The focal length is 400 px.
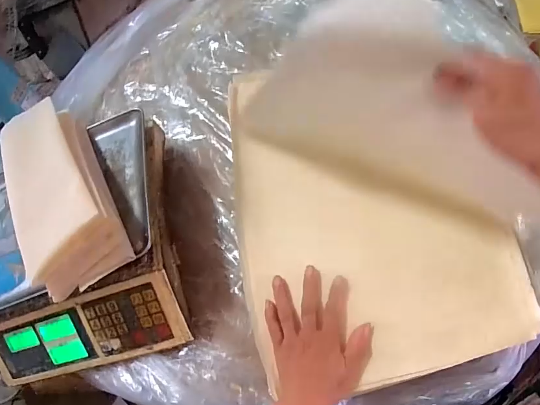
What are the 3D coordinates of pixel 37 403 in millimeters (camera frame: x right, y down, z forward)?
(-723, 533, 921)

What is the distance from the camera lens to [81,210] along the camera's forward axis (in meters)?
0.384

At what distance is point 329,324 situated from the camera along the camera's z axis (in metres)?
0.436

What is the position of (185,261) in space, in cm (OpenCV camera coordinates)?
(-11.9, 7.8, 54.1)

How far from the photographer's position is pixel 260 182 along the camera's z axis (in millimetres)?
525

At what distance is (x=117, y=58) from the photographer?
73.9cm

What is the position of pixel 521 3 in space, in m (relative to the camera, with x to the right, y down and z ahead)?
(0.458, -0.417, 0.600)

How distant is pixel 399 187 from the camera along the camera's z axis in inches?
18.96

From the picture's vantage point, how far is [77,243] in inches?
15.17

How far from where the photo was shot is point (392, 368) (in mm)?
411

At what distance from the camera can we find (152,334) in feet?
1.538

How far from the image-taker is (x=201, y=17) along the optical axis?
0.777 m
